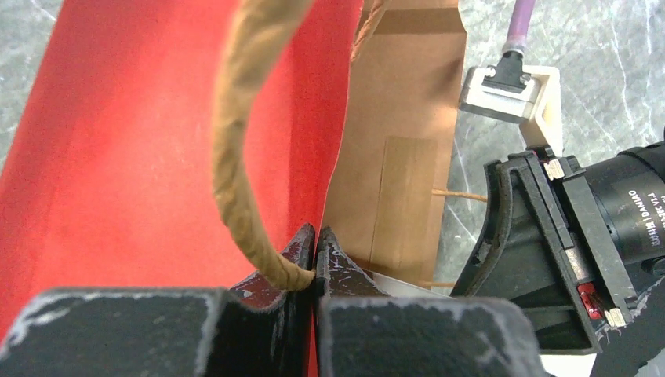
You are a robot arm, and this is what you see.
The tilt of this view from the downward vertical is 12°.
